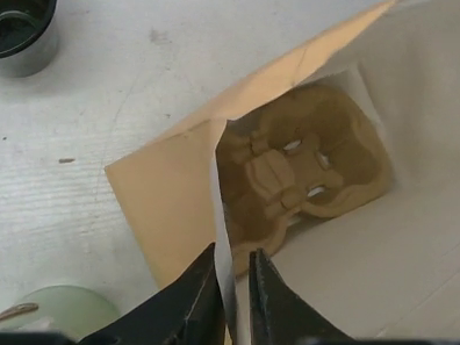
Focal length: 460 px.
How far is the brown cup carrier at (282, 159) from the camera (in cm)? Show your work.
Real size ≈ 8.0 cm
Edge pixels: (259, 118), (314, 216)
Apparent size = sqrt((314 - 259)^2 + (216 - 118)^2) = 112 px
Depth = focal length * real size / apparent size = 460 * 8.0 / 112 = 32.9 cm
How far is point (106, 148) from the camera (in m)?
0.38
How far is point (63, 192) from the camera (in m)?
0.37
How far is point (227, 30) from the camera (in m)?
0.40
